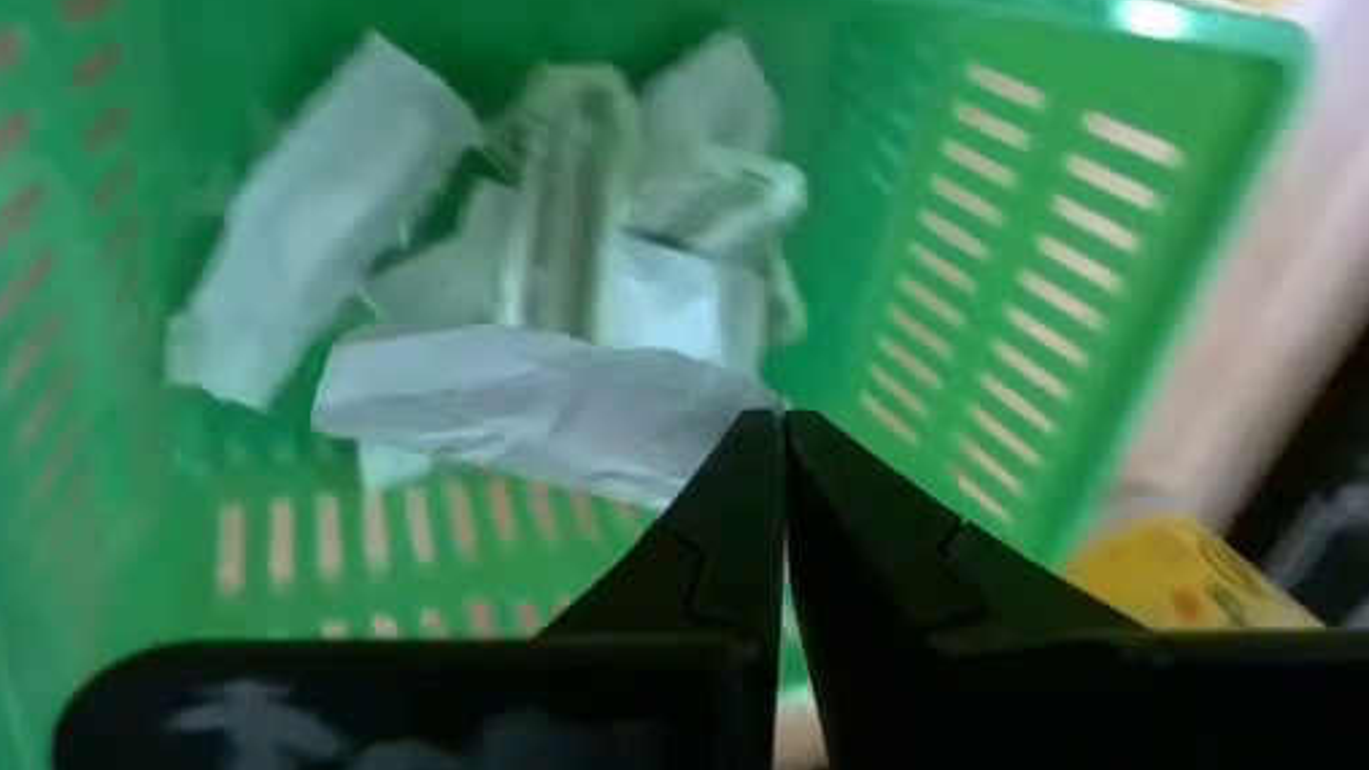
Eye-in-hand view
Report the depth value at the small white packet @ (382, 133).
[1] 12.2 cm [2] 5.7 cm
[1]
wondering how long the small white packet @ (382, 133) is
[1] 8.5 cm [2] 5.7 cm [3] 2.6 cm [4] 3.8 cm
[2]
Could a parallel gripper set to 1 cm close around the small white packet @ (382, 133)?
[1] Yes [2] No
[2]
